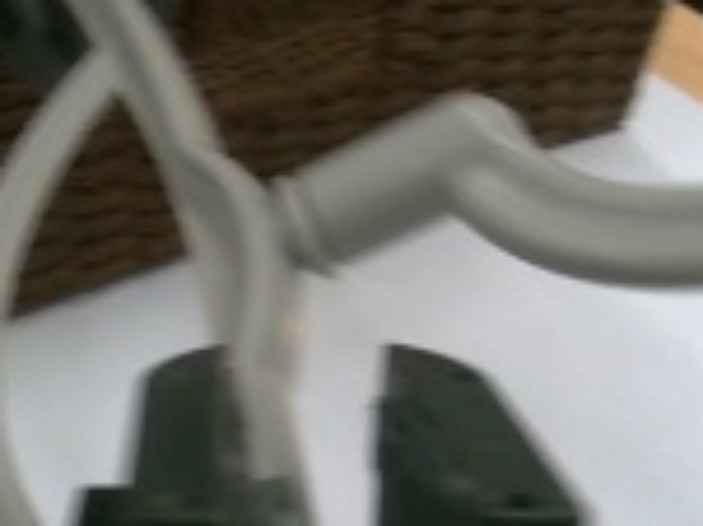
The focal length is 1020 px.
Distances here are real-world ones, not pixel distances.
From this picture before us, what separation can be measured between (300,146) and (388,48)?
0.157 ft

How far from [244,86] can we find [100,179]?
6.1 centimetres

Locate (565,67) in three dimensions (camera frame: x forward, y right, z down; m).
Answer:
(0.446, 0.086, -0.080)

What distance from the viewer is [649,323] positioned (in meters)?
0.393

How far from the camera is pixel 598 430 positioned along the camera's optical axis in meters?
0.351

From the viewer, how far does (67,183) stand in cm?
34.2

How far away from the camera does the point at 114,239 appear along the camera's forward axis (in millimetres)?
369

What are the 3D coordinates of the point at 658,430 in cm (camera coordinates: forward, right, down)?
(35.4, 10.2, 5.8)

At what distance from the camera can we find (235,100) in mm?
366

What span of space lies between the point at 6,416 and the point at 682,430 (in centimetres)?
23.0

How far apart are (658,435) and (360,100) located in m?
0.163

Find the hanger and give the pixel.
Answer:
(393, 179)

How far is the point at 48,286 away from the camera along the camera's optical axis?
364mm

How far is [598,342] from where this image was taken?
0.384m

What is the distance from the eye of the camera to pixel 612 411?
358mm
